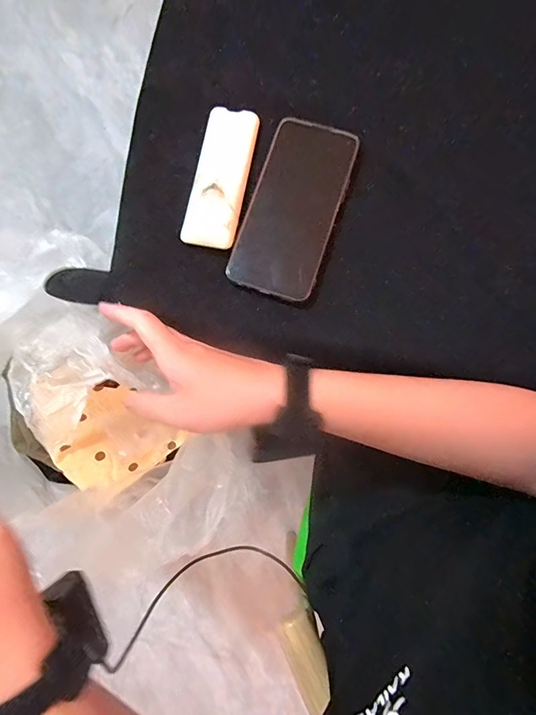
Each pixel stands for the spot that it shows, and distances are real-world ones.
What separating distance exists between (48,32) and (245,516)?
1.617 meters

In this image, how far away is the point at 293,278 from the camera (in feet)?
1.147

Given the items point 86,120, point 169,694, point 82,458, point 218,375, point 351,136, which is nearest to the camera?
point 218,375

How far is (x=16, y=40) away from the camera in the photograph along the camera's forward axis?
128.6 cm

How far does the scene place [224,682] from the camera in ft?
3.302

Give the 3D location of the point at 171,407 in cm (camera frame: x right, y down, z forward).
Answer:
(-7.2, 3.7, 29.9)

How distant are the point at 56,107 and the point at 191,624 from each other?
1524 mm

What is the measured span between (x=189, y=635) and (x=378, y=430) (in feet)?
3.227

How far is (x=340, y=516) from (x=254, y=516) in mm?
607

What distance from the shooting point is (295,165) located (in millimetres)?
360

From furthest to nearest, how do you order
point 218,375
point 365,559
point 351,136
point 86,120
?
point 86,120 → point 365,559 → point 351,136 → point 218,375

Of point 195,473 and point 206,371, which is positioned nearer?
point 206,371

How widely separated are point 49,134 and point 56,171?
0.127m

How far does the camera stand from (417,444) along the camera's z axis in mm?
319

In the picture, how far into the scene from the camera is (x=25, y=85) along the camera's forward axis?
124.2cm

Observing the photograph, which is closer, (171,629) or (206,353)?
(206,353)

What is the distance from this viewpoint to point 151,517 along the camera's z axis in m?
0.552

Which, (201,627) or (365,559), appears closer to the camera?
(365,559)

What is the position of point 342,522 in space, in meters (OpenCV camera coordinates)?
(0.088, 0.196, 0.478)

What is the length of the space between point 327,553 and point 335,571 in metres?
0.021

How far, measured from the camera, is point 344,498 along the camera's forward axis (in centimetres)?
48.6

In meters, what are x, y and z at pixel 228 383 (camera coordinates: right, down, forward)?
(-0.030, 0.019, 0.300)

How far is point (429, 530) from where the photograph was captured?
1.484 feet
